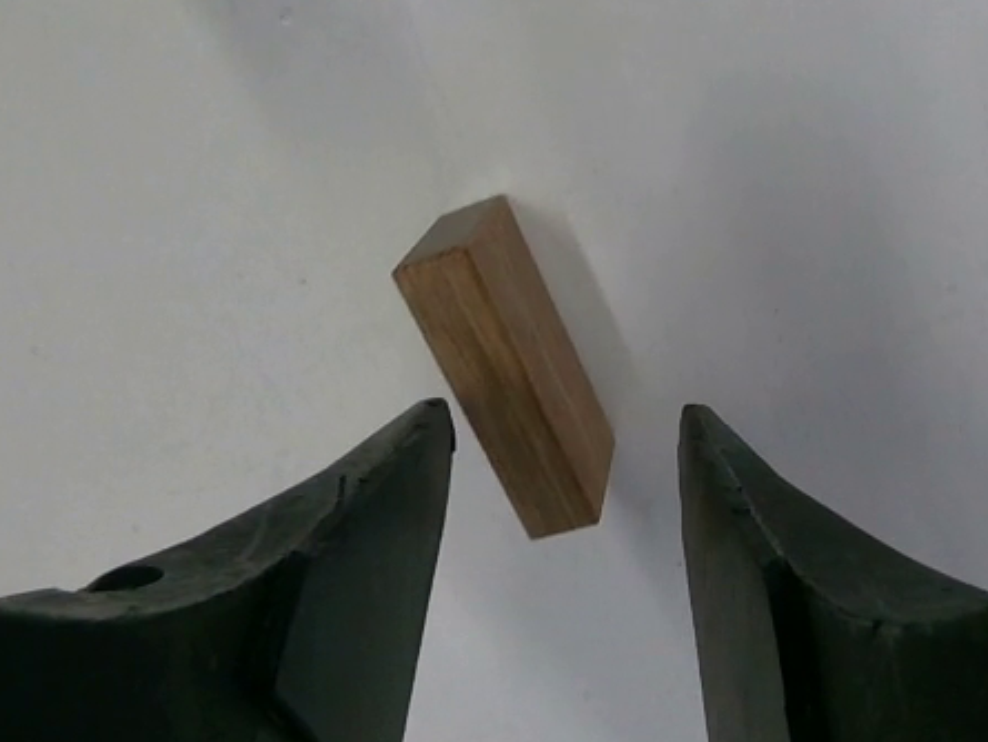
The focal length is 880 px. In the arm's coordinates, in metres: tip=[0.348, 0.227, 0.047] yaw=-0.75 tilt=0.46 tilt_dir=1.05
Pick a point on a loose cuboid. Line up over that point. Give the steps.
Loose cuboid: pixel (507, 365)
Where the gripper would land: (569, 396)
Error right in the picture ≈ -0.010 m
Error up in the picture ≈ 0.010 m
Picture right, in the arm's axes = (cos(yaw), sin(yaw)) = (cos(-0.75), sin(-0.75)) = (0.732, -0.682)
Picture up, in the arm's axes = (-sin(yaw), cos(yaw)) = (0.682, 0.732)
Move = error right × picture right + error up × picture up = -0.010 × (0.732, -0.682) + 0.010 × (0.682, 0.732) = (0.000, 0.014) m
Goal = tip + move = (0.348, 0.227) + (0.000, 0.014) = (0.348, 0.241) m
Distance to move = √(0.000² + 0.014²) = 0.014 m
Lined up before moving (within 0.02 m)? 0.014 < 0.02, so yes
